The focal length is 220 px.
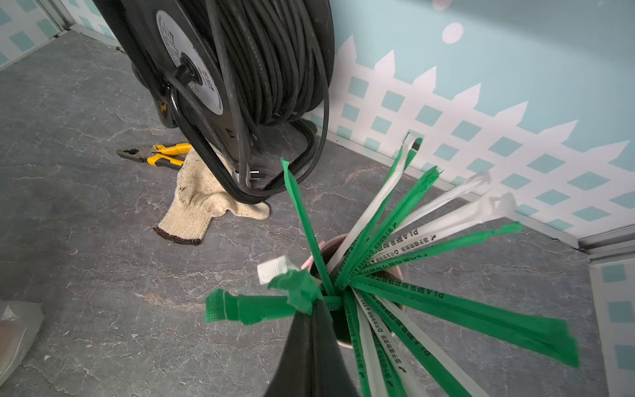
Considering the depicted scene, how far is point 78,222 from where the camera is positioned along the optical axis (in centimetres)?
35.7

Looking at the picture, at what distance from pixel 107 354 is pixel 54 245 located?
18.4cm

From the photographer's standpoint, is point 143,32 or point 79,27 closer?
point 143,32

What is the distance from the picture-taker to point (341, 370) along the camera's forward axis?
0.201 ft

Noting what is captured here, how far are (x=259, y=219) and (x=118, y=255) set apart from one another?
0.22 m

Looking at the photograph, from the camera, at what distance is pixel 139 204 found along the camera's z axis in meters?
0.38

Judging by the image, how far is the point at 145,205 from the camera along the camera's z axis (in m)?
0.38

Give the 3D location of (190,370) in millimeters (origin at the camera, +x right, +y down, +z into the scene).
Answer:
(-160, 218, 291)

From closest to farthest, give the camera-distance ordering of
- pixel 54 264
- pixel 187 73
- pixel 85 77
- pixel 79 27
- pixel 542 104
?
pixel 187 73, pixel 542 104, pixel 54 264, pixel 85 77, pixel 79 27

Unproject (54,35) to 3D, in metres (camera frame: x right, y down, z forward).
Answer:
(-0.601, -0.340, 0.515)

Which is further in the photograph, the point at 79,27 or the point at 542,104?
the point at 79,27

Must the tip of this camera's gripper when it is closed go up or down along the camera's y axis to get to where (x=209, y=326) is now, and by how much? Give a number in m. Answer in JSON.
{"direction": "down", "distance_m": 0.125}

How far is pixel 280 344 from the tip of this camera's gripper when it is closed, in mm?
269

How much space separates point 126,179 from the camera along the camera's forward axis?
39.2 cm

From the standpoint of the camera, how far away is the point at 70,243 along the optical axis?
1.130ft

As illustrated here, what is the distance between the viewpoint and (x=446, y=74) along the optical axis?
1.068ft

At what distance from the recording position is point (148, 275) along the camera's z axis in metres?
0.34

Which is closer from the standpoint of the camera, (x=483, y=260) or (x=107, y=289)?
(x=107, y=289)

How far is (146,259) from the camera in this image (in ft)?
1.13

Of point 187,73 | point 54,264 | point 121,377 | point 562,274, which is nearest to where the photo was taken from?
point 187,73

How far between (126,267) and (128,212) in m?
0.09

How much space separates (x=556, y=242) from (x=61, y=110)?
0.99m

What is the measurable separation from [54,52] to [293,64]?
2.102 feet

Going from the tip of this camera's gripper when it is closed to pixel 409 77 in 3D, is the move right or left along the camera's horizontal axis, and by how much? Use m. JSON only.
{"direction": "right", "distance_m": 0.152}

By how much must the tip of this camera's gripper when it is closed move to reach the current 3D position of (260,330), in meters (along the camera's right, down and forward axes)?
(-0.075, 0.133, 0.223)

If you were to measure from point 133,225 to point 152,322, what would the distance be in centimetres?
14.8

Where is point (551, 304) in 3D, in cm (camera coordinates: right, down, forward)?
(40.1, 17.5, 37.1)
